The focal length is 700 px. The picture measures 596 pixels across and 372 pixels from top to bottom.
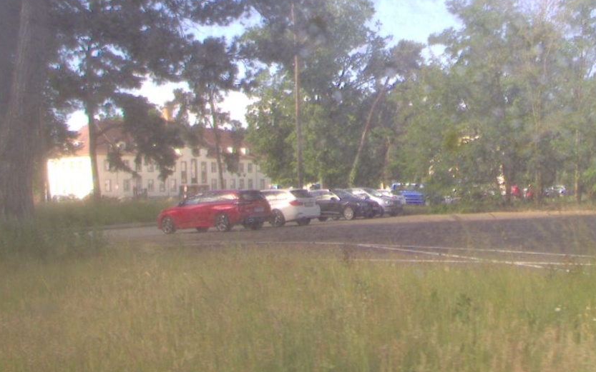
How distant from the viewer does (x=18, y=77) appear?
15.1m

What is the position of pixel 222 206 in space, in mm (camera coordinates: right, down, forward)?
(-2458, 694, 24443)

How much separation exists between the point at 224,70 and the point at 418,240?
737 cm

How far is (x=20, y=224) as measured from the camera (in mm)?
12045

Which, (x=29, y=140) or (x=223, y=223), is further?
(x=223, y=223)

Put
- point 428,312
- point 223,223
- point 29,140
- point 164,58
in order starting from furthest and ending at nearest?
point 223,223 → point 164,58 → point 29,140 → point 428,312

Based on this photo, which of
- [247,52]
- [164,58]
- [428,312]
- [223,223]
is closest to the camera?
[428,312]

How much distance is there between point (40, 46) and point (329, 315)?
11427 millimetres

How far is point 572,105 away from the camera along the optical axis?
1112 inches

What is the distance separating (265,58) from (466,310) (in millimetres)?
15277

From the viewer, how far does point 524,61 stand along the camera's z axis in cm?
3371

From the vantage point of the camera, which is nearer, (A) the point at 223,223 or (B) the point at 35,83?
(B) the point at 35,83

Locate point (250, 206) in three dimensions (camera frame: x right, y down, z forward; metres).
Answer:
(-1.54, 0.68, 24.19)

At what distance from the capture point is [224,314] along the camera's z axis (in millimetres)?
5326

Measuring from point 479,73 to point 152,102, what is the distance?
24.1 meters

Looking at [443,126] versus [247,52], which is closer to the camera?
[247,52]

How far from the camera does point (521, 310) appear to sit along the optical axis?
18.3 ft

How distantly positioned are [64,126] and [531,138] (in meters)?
62.6

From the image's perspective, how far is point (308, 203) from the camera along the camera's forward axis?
26.8 m

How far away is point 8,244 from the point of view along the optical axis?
11.8m

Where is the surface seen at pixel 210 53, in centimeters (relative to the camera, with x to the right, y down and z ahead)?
(-216, -325, 1848)

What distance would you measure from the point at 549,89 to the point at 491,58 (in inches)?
108

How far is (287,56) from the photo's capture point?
63.8 feet
